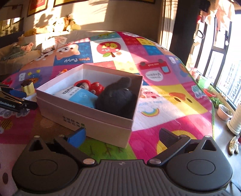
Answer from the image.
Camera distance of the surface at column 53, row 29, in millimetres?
1222 mm

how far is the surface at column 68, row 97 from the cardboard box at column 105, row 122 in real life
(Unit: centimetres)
9.4 cm

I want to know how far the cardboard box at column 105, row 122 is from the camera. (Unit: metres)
0.162 m

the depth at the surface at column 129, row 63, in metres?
0.517 m

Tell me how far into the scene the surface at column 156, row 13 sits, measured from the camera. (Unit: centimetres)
104.0 cm

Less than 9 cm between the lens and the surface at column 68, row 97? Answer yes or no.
no

